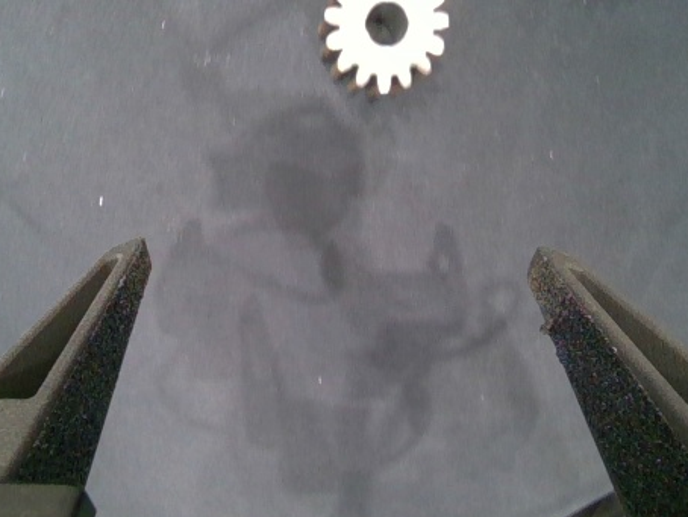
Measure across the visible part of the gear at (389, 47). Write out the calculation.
Physical size ≈ 4.1 cm
Endpoints: (326, 47), (443, 47)
Size in pixels = 443 − 326 = 117 px
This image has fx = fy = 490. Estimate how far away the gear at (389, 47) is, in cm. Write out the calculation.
Distance = focal length × physical size / size in pixels = 490 × 4.1 / 117 = 17.2 cm
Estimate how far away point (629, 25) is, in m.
0.20
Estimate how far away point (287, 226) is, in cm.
20.9
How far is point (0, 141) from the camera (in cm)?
19.4
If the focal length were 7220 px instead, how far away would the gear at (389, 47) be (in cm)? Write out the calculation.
Distance = focal length × physical size / size in pixels = 7220 × 4.1 / 117 = 253.0 cm
